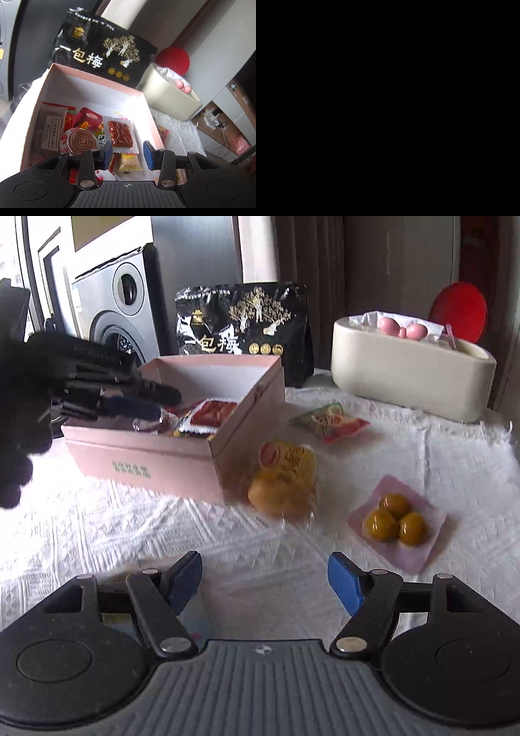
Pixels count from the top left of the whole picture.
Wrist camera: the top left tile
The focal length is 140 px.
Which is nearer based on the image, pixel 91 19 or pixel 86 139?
pixel 86 139

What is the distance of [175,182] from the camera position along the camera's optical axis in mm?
60

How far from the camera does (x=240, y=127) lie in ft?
4.24

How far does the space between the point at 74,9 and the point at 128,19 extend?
6.13 inches

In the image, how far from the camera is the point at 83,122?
0.733 ft

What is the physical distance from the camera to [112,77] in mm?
326

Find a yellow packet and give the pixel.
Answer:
[130,161]

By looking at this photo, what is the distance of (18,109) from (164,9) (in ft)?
2.51

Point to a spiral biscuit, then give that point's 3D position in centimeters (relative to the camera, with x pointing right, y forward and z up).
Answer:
(82, 141), at (-6.2, 17.3, -5.0)

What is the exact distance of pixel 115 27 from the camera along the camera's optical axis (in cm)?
26.8

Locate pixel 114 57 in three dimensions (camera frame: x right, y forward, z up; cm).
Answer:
(-3.2, 31.5, 11.2)

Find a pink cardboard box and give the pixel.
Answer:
(94,81)

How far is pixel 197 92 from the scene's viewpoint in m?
1.05

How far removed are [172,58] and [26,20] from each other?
747 millimetres

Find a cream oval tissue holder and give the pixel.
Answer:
(171, 98)

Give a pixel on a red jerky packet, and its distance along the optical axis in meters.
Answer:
(120,134), 0.226 meters

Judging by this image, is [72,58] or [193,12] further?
[193,12]

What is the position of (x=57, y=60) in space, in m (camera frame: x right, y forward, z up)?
(-0.166, 0.281, 0.105)

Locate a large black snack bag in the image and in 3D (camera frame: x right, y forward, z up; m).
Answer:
(101,50), at (-0.061, 0.299, 0.125)

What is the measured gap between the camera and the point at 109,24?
0.861 feet

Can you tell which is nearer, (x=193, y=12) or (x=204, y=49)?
(x=193, y=12)

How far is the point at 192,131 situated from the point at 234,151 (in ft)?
6.57

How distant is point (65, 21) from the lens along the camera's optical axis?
0.789ft
